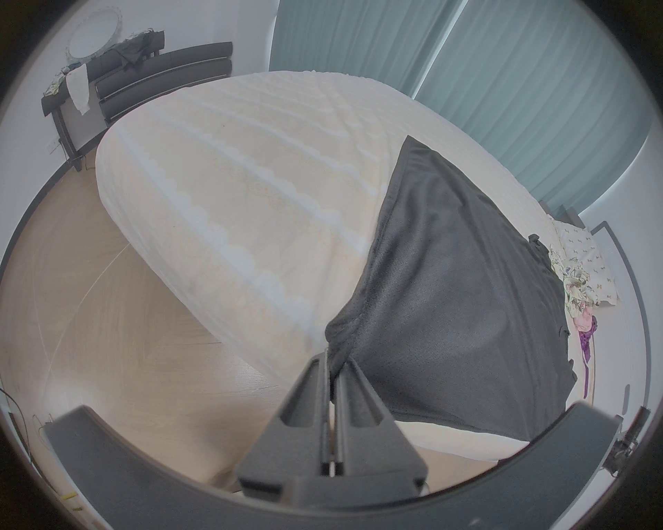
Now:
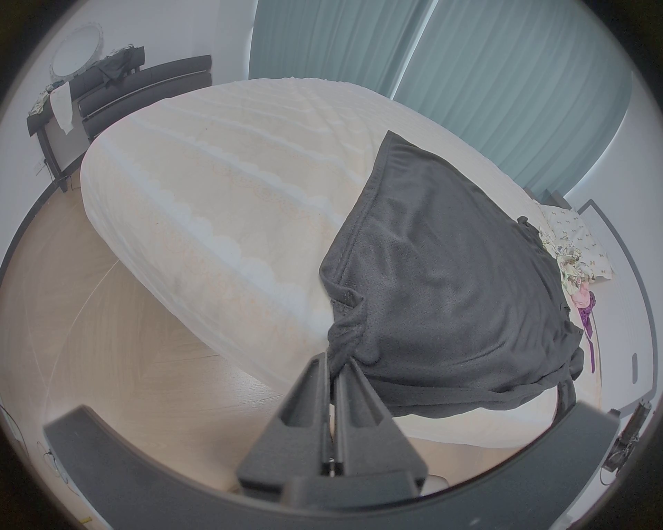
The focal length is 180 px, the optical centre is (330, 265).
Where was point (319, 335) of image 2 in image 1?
[320, 344]
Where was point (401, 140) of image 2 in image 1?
[421, 146]
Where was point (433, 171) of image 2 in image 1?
[448, 185]
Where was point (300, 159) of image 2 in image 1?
[316, 167]
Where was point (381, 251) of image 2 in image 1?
[386, 270]
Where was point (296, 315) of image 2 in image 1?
[302, 327]
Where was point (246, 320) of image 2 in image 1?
[256, 326]
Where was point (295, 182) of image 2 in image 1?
[309, 192]
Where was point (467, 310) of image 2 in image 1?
[462, 331]
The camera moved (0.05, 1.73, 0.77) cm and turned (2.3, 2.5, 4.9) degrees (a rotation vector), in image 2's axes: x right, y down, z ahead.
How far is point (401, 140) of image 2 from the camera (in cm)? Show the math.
In image 1: (421, 146)
Lens distortion: too large to triangulate
Depth by eye ≈ 27.6 cm
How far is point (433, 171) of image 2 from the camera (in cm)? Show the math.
In image 1: (448, 185)
Lens distortion: too large to triangulate
Depth by eye ≈ 23.8 cm
